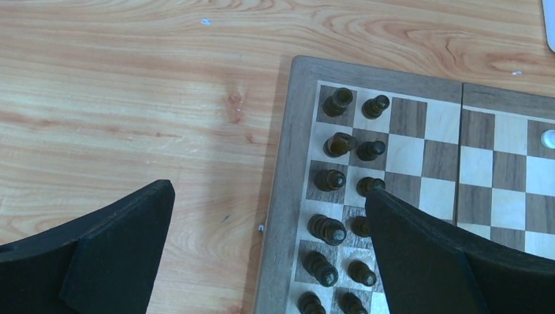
how far behind the surface at (x=387, y=276), depth-wise, is the surface at (x=288, y=28)? Use inches. Round it.

about 7 inches

Compare the depth of the surface at (x=500, y=135) and the surface at (x=98, y=233); which is closer to the camera?

the surface at (x=98, y=233)

How far back from the lens is the surface at (x=110, y=117)? Use inches. Round it.

about 11 inches

Which object lies further away from the lens, the surface at (x=131, y=251) or the surface at (x=354, y=211)?

the surface at (x=354, y=211)

How far is the surface at (x=110, y=117) located from the surface at (x=131, y=251)? Use inches. Round it.

about 8 inches

Now find how far the surface at (x=288, y=28) is from the surface at (x=387, y=276). Use inches. Round it.

about 9 inches

